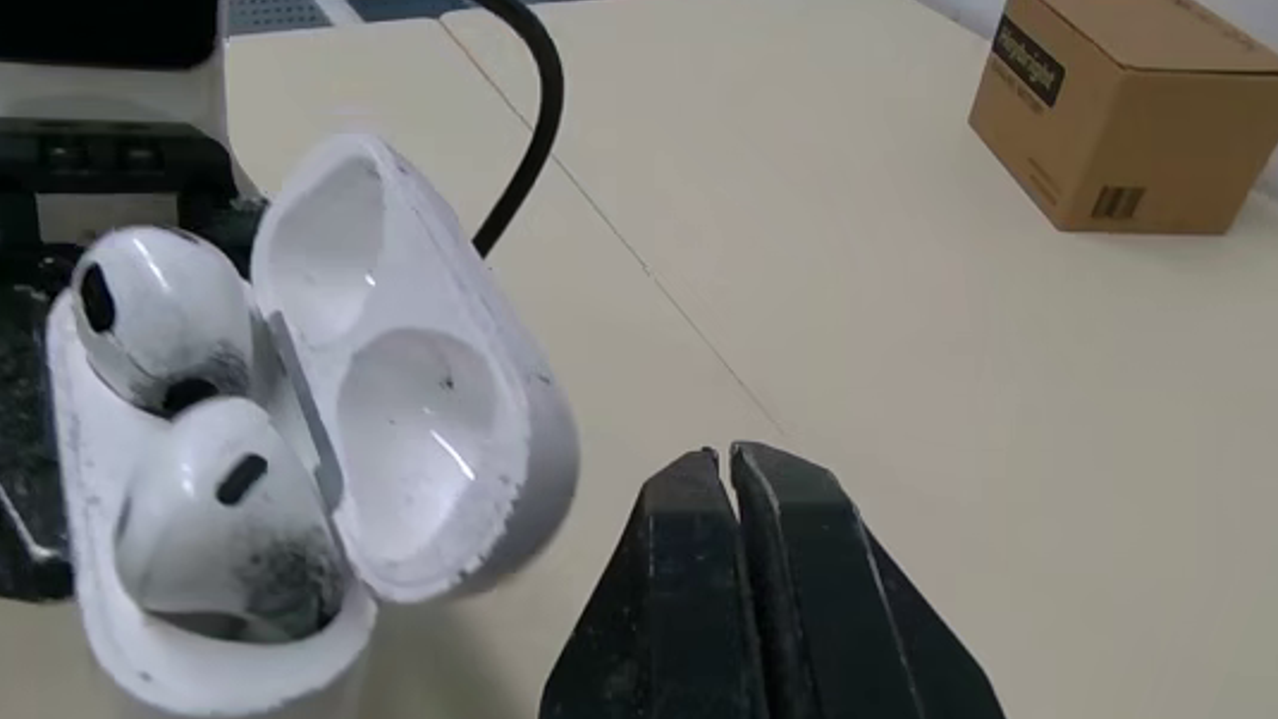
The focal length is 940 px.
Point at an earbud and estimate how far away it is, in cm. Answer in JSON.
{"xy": [228, 550], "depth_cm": 7.0}
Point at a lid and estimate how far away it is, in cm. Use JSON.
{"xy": [1145, 25], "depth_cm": 46.9}
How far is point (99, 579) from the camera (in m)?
0.072
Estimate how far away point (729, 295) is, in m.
0.425
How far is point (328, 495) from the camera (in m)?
0.079
